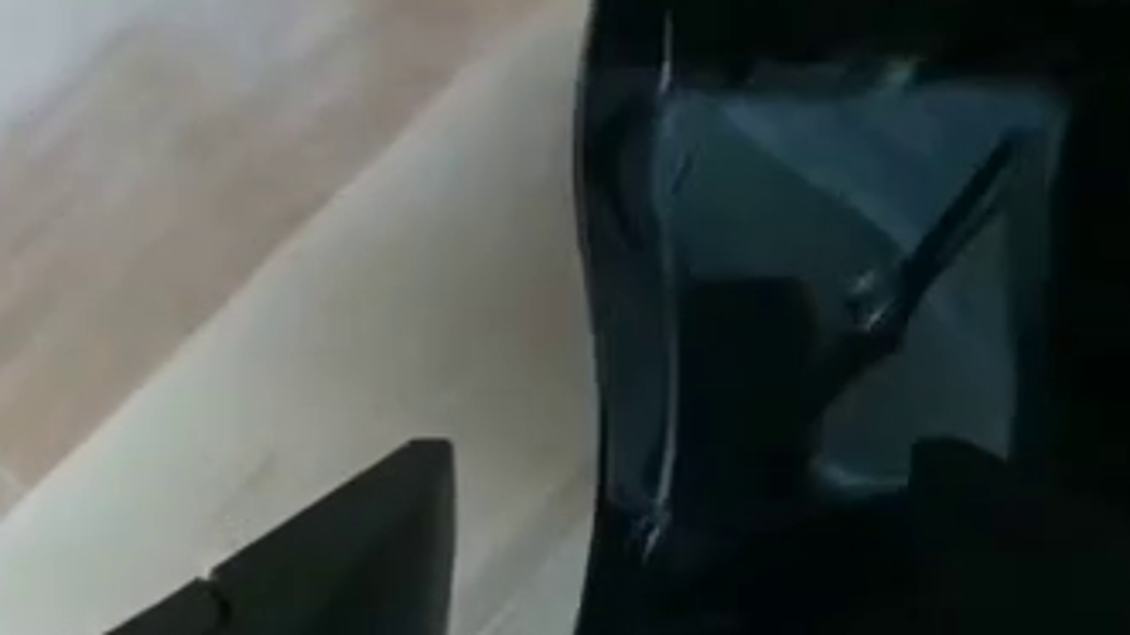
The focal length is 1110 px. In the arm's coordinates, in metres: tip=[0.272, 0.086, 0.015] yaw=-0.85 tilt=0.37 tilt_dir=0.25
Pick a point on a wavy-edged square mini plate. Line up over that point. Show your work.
Wavy-edged square mini plate: at (988, 295)
Spot straight below the gripper: (689, 499)
Error right in the image ≈ 0.030 m
Error up in the image ≈ 0.020 m
Image right, in the arm's axes = (cos(yaw), sin(yaw)) = (cos(-0.85), sin(-0.85)) = (0.660, -0.751)
Image up, in the arm's axes = (-sin(yaw), cos(yaw)) = (0.751, 0.660)
Move = error right × image right + error up × image up = 0.030 × (0.660, -0.751) + 0.020 × (0.751, 0.660) = (0.035, -0.009) m
New position = tip + move = (0.272, 0.086) + (0.035, -0.009) = (0.307, 0.077) m
Distance to move = √(0.035² + (-0.009)²) = 0.036 m
Lined up to begin with (within 0.02 m)? 0.036 ≥ 0.02, so no
